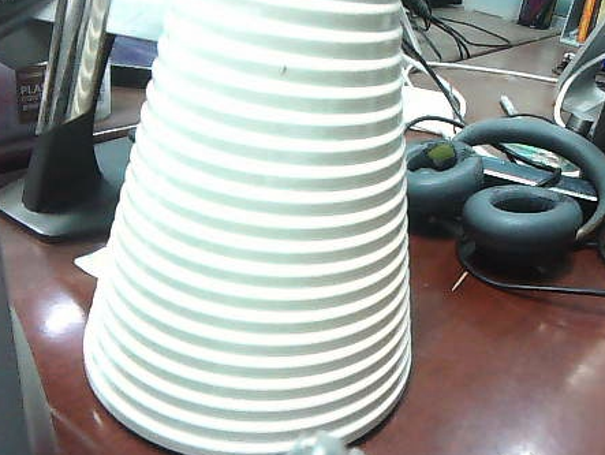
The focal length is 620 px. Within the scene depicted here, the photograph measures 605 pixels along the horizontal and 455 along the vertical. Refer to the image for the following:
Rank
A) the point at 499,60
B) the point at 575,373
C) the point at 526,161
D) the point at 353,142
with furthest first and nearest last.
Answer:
1. the point at 499,60
2. the point at 526,161
3. the point at 575,373
4. the point at 353,142

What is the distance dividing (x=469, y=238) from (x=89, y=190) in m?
0.274

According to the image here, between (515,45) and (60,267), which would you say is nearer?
(60,267)

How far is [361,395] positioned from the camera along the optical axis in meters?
0.282

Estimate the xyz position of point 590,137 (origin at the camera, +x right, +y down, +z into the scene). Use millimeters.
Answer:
(287, -90, 594)

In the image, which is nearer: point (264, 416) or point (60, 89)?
point (264, 416)

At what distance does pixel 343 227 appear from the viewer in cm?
25.3

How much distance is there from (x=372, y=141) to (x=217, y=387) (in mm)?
120

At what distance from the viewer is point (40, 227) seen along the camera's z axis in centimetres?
41.9

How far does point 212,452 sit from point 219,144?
131mm

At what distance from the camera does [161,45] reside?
25.2 cm

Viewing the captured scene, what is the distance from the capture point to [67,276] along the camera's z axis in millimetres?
387

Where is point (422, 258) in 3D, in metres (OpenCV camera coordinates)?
(0.088, 0.023, 0.449)

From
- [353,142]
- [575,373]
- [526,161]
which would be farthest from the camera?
[526,161]

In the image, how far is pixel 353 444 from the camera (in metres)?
0.290

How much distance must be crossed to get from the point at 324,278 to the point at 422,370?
0.393 feet

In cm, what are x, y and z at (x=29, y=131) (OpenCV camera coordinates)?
(-21.1, -7.4, 50.9)

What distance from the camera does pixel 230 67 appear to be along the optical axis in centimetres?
22.9

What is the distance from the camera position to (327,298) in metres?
0.258

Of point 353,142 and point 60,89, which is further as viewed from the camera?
point 60,89

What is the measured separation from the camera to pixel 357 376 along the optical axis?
277 mm

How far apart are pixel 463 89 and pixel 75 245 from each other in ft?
2.141

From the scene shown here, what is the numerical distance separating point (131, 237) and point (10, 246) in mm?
176
